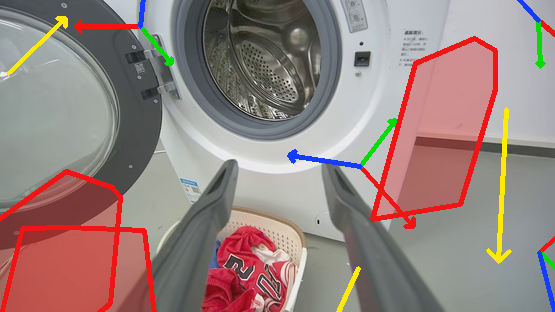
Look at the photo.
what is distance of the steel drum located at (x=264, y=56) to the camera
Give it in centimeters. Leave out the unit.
76.4
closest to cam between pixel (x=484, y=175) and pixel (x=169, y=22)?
pixel (x=169, y=22)
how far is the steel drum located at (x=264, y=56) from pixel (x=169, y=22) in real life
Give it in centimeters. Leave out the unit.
39.5
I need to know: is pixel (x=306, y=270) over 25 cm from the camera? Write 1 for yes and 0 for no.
1
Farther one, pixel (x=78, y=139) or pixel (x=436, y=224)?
pixel (x=436, y=224)
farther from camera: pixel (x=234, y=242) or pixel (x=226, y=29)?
pixel (x=226, y=29)
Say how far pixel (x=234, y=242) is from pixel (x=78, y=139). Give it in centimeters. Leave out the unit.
39.3
